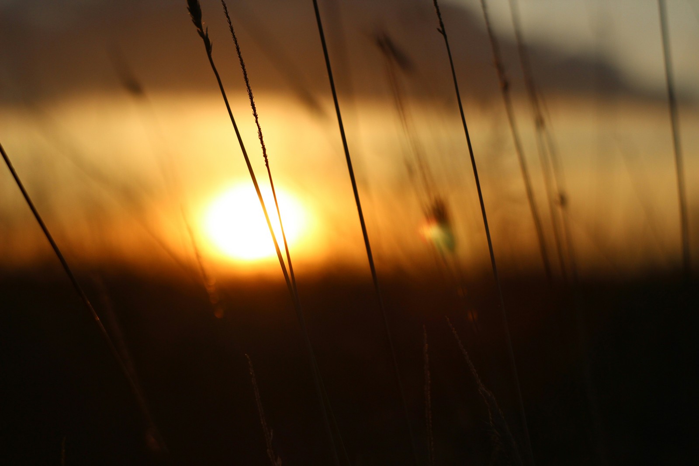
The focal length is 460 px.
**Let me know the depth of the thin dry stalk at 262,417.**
Around 362 mm.

